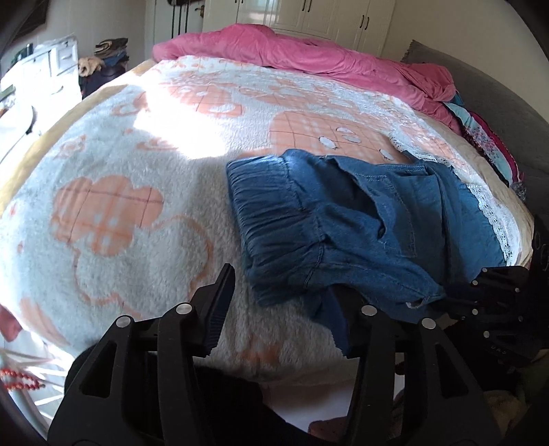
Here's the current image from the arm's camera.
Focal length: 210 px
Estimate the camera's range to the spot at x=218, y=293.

87 mm

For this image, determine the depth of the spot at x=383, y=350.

52 mm

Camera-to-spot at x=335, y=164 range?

186 mm

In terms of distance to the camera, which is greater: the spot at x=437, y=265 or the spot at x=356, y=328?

the spot at x=437, y=265

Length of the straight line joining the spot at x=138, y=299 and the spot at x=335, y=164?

199 mm

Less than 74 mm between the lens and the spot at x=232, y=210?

nope

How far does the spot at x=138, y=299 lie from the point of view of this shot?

120 mm

